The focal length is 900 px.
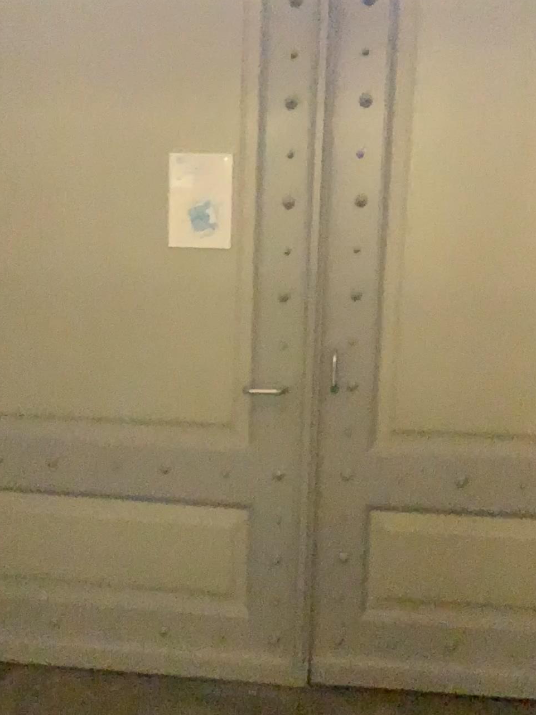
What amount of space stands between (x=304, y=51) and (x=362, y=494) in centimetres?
146

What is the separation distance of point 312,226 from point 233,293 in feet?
1.11

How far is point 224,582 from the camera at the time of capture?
3.10 m

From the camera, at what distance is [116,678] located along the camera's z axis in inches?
124

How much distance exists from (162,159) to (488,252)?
43.4 inches

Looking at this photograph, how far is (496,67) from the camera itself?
285 centimetres

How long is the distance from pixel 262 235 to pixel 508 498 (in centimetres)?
120

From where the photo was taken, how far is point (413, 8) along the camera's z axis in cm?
284

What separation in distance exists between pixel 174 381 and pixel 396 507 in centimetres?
87

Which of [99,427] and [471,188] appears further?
[99,427]

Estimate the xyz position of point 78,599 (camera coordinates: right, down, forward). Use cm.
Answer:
(-68, 86, 317)

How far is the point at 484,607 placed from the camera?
3052mm

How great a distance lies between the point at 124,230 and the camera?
301 cm

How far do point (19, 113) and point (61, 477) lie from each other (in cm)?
124

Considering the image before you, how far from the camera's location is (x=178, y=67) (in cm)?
292

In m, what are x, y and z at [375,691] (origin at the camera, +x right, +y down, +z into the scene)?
(0.37, 1.16, 3.08)

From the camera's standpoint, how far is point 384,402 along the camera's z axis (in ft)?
9.85

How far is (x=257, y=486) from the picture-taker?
304 centimetres

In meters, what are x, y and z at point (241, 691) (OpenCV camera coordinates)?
(-0.09, 1.15, 3.06)
